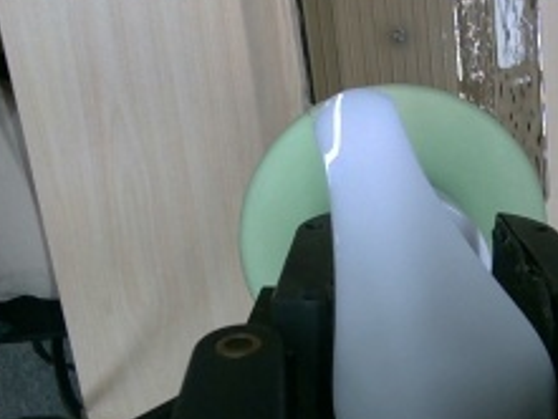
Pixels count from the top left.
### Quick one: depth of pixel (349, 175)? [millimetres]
100

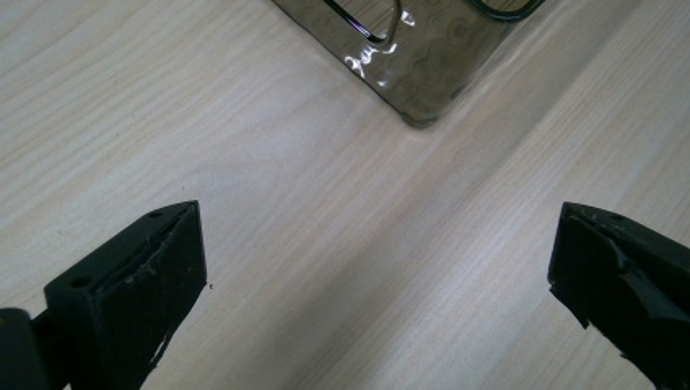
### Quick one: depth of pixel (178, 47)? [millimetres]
173

